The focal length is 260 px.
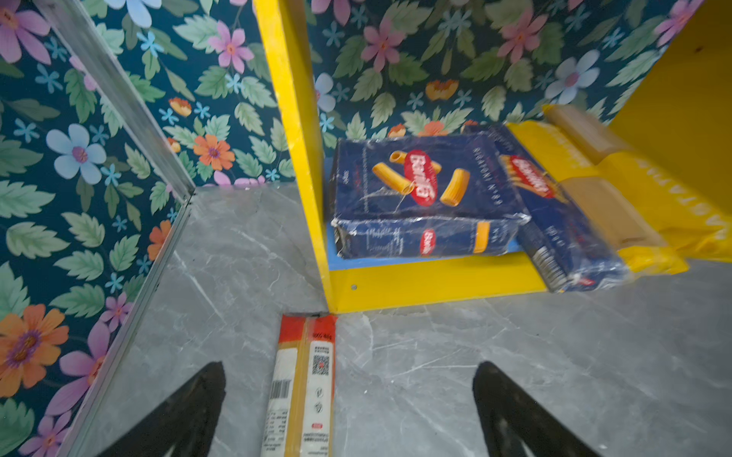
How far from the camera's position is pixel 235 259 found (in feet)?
1.623

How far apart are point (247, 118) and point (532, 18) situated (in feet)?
1.767

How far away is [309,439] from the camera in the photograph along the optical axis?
0.995ft

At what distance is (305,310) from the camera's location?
0.427 meters

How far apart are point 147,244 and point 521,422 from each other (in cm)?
68.1

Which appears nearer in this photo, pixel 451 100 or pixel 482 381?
pixel 482 381

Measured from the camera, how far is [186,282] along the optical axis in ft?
1.545

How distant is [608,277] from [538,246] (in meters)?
0.062

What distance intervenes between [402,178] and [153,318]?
46.0cm

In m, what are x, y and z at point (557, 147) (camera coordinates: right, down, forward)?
(0.301, -0.115, 0.372)

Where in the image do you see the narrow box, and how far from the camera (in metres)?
[555,221], 0.275 metres

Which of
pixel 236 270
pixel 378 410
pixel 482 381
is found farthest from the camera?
pixel 236 270

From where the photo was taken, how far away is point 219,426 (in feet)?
1.111

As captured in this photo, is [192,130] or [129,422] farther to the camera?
[192,130]

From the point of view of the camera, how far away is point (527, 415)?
2.65 inches

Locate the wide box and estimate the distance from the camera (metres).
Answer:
(420, 178), 0.293 metres

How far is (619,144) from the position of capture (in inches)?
14.02

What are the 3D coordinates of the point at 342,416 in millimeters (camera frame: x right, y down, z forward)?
(-11, 230, 339)

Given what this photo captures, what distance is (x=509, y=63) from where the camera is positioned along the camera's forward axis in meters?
0.470
